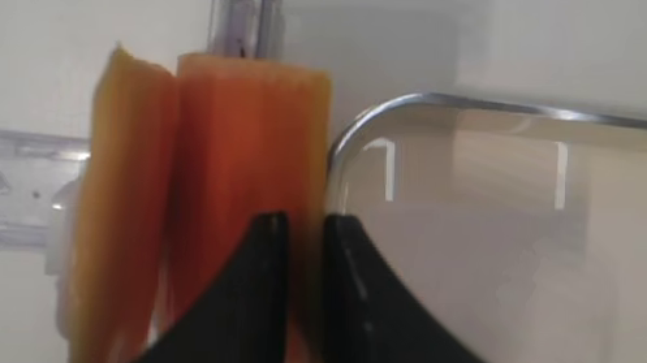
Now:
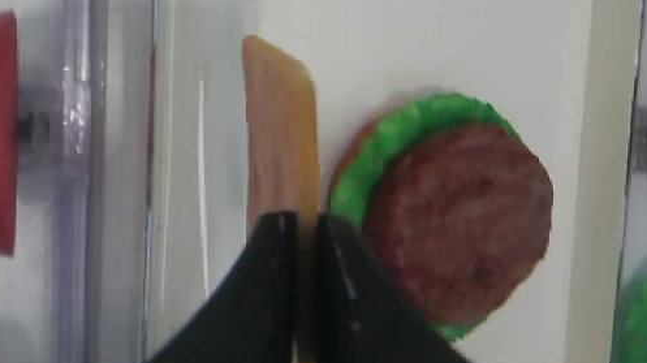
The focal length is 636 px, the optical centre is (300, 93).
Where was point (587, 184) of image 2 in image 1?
out of view
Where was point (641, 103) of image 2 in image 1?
out of view
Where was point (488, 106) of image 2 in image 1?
out of view
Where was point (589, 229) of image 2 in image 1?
out of view
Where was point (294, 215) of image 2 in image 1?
on the gripper
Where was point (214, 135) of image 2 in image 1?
out of view
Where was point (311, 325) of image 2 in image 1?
on the gripper
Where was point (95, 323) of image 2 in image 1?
out of view
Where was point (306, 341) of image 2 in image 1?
on the gripper
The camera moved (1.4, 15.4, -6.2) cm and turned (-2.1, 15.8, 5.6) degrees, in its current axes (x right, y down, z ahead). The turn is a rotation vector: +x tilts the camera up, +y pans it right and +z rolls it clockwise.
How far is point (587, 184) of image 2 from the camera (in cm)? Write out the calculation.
Match in image 1: out of view, so can't triangulate
Depth by eye ≈ 35.4 cm
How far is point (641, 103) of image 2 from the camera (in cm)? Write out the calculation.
Match in image 1: out of view, so can't triangulate
Depth by eye ≈ 36.6 cm
